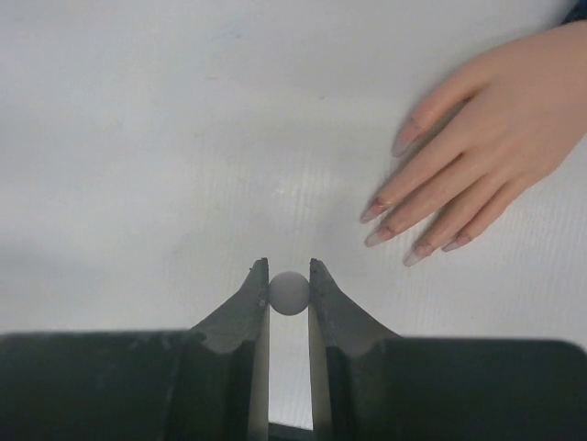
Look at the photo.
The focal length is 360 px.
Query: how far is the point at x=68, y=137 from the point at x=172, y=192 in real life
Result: 10.2 cm
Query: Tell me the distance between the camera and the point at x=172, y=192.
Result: 28.4 cm
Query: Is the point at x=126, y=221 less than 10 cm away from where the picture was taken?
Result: no
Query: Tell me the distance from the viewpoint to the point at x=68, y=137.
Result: 29.3 cm
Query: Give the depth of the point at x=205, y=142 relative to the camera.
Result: 27.7 cm
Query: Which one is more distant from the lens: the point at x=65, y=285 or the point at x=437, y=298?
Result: the point at x=65, y=285
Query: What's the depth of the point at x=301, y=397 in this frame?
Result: 28.6 cm
